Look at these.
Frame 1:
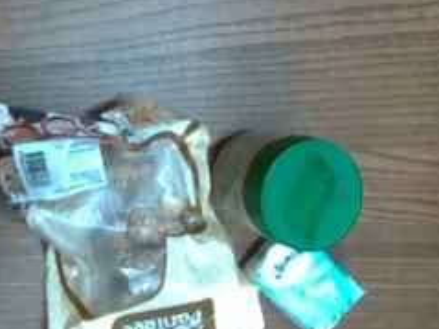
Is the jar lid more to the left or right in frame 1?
Right
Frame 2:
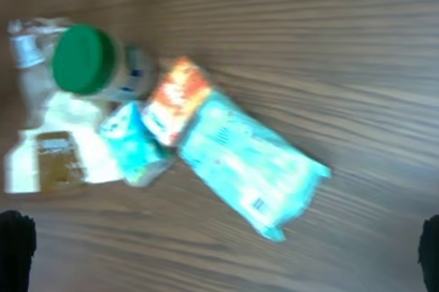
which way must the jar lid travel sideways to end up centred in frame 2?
Right
